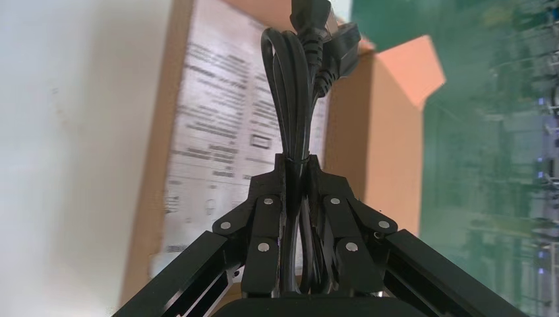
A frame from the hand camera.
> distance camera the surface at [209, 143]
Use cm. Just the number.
20.2
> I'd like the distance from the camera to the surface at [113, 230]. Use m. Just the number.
0.164
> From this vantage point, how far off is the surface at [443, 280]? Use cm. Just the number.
7.5
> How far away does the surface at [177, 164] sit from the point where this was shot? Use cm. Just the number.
18.6
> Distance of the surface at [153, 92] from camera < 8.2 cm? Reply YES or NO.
NO
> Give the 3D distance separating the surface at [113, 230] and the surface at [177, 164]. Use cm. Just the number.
5.3
